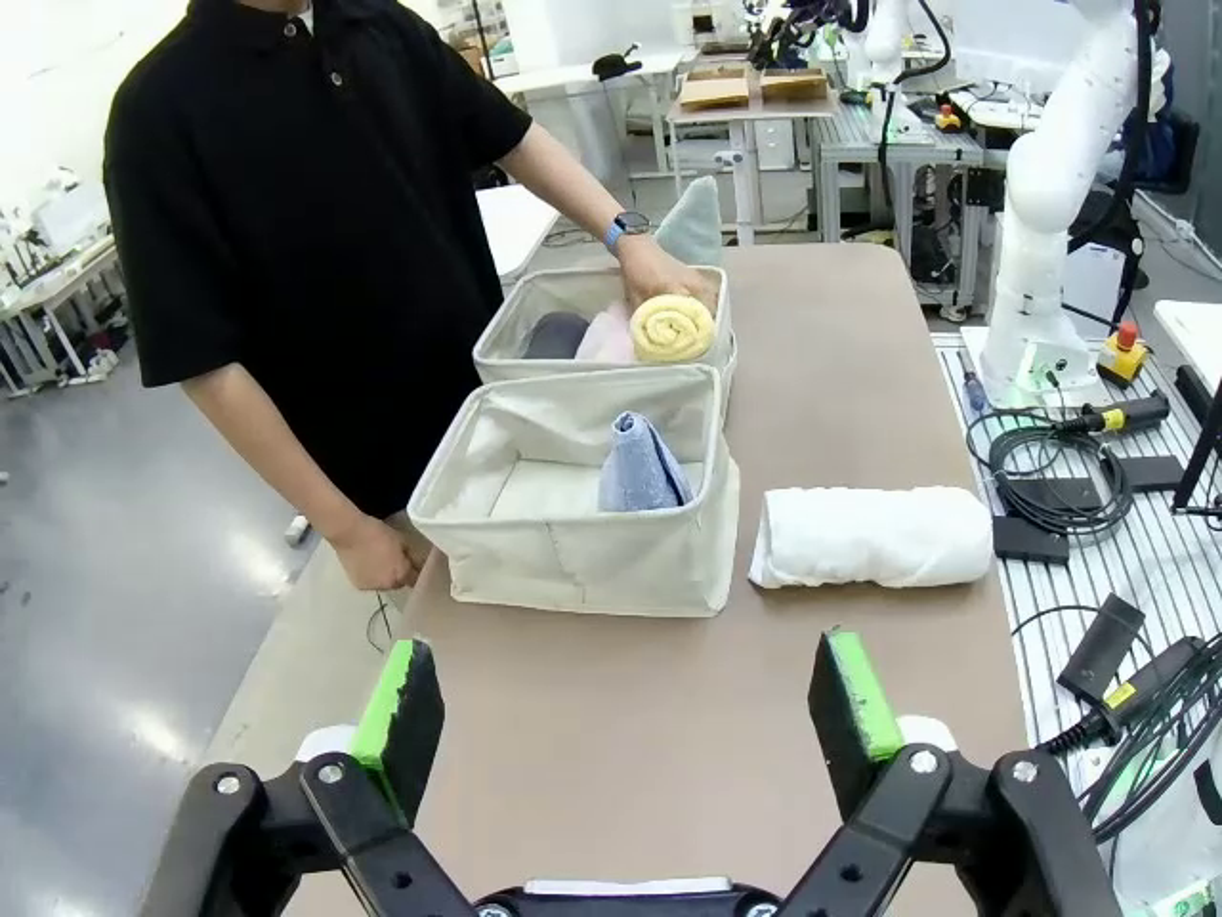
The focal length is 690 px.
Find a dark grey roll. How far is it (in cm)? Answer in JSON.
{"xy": [556, 339], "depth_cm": 87.9}
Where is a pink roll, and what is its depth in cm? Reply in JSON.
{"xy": [606, 339], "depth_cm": 84.5}
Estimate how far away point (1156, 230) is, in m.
2.919
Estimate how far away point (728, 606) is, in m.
0.626
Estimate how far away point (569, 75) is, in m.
3.184
